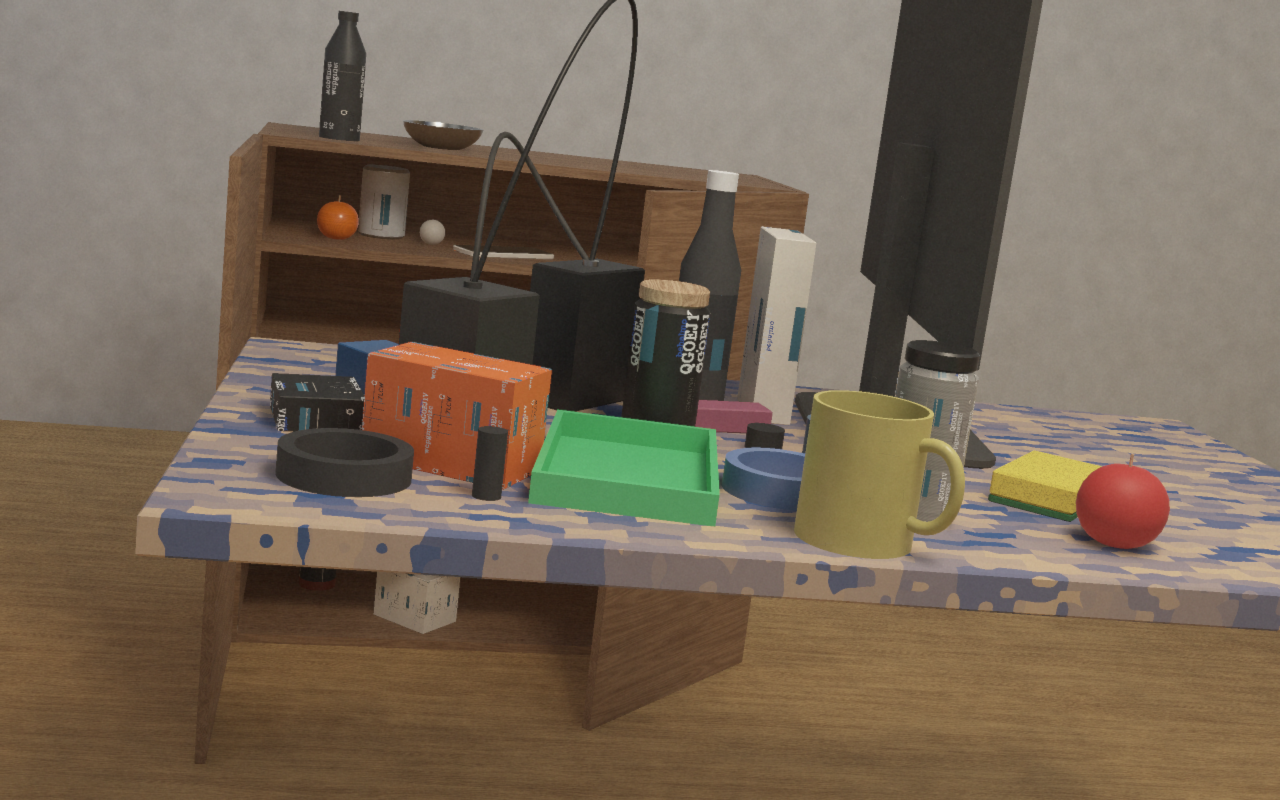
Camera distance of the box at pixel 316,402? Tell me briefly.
Depth: 3.9 ft.
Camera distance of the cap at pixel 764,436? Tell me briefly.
Depth: 4.3 ft.
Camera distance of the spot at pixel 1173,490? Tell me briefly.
Depth: 4.5 ft.
